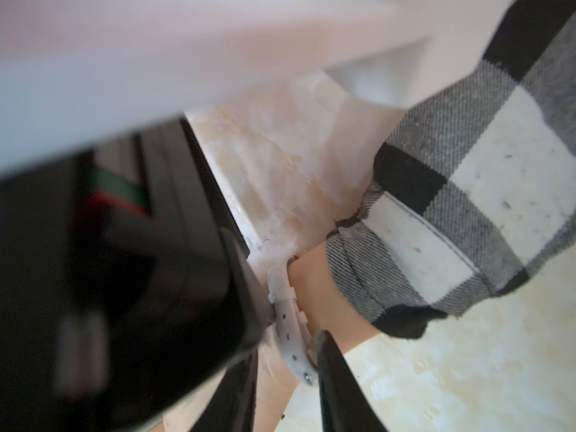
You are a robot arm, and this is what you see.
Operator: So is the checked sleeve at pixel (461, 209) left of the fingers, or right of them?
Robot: Right
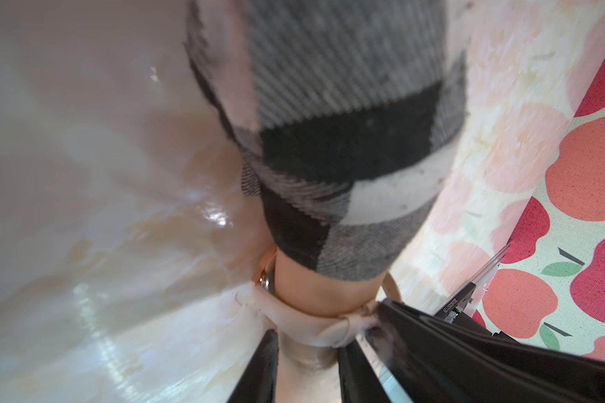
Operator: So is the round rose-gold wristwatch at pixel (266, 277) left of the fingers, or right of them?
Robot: Left
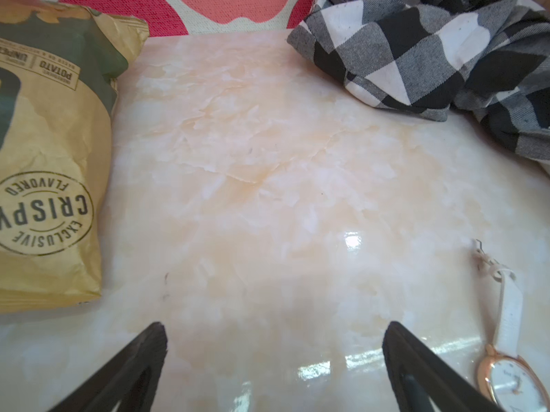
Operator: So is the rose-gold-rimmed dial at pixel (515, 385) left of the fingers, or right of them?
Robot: Right
